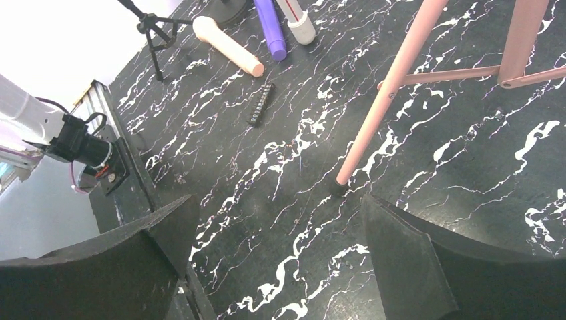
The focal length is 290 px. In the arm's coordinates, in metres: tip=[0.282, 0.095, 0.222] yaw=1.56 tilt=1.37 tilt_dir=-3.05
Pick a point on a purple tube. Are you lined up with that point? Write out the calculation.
Purple tube: at (277, 45)
Going straight down, the gripper lands at: (364, 256)
Error right in the picture ≈ -0.089 m
Error up in the picture ≈ 0.341 m
Picture right, in the arm's axes = (cos(yaw), sin(yaw)) = (cos(1.56), sin(1.56)) = (0.011, 1.000)
Picture up, in the arm's axes = (-sin(yaw), cos(yaw)) = (-1.000, 0.011)
Move = error right × picture right + error up × picture up = -0.089 × (0.011, 1.000) + 0.341 × (-1.000, 0.011) = (-0.342, -0.085) m
New position = tip + move = (0.282, 0.095) + (-0.342, -0.085) = (-0.060, 0.010) m
Distance to move = √((-0.342)² + (-0.085)²) = 0.352 m
Lined up (within 0.02 m)? 0.352 ≥ 0.02, so no
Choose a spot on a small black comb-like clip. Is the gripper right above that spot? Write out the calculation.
Small black comb-like clip: at (265, 91)
Going straight down, the gripper lands at: (364, 256)
Error right in the picture ≈ -0.122 m
Error up in the picture ≈ 0.270 m
Picture right, in the arm's axes = (cos(yaw), sin(yaw)) = (cos(1.56), sin(1.56)) = (0.011, 1.000)
Picture up, in the arm's axes = (-sin(yaw), cos(yaw)) = (-1.000, 0.011)
Move = error right × picture right + error up × picture up = -0.122 × (0.011, 1.000) + 0.270 × (-1.000, 0.011) = (-0.271, -0.119) m
New position = tip + move = (0.282, 0.095) + (-0.271, -0.119) = (0.011, -0.024) m
Distance to move = √((-0.271)² + (-0.119)²) = 0.296 m
Lined up (within 0.02 m)? 0.296 ≥ 0.02, so no
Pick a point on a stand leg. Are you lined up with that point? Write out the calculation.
Stand leg: at (386, 95)
Going straight down, the gripper lands at: (364, 256)
Error right in the picture ≈ 0.059 m
Error up in the picture ≈ 0.104 m
Picture right, in the arm's axes = (cos(yaw), sin(yaw)) = (cos(1.56), sin(1.56)) = (0.011, 1.000)
Picture up, in the arm's axes = (-sin(yaw), cos(yaw)) = (-1.000, 0.011)
Move = error right × picture right + error up × picture up = 0.059 × (0.011, 1.000) + 0.104 × (-1.000, 0.011) = (-0.103, 0.060) m
New position = tip + move = (0.282, 0.095) + (-0.103, 0.060) = (0.179, 0.155) m
Distance to move = √((-0.103)² + 0.060²) = 0.119 m
Lined up (within 0.02 m)? 0.119 ≥ 0.02, so no
